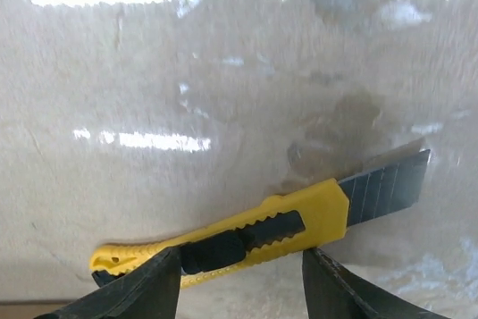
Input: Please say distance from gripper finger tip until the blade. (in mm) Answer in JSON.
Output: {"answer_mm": 63}
